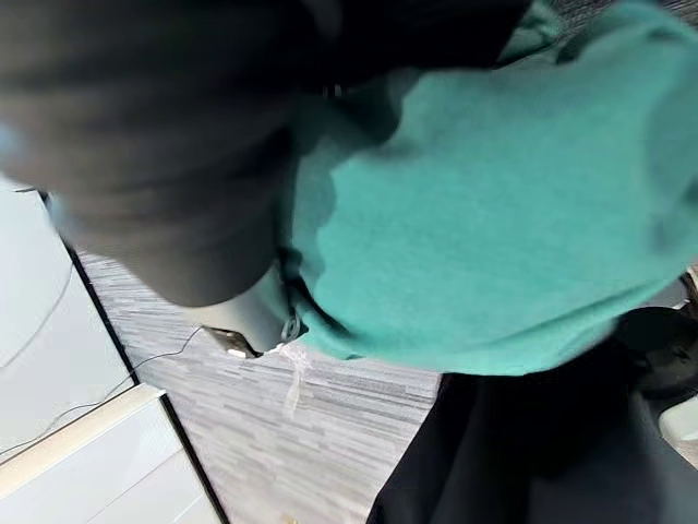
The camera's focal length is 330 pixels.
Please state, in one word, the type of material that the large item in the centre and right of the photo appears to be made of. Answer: Fabric
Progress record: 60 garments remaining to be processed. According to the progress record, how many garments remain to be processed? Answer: There are 60 garments remaining to be processed.
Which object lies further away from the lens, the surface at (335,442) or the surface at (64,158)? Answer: the surface at (335,442)
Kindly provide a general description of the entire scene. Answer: A large piece of teal fabric fills much of the view, with blurred dark shapes at the upper left and black material below it. Behind them are a grey floor, white panels and a thin dark cable on the left.
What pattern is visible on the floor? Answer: Streaky grey stripes
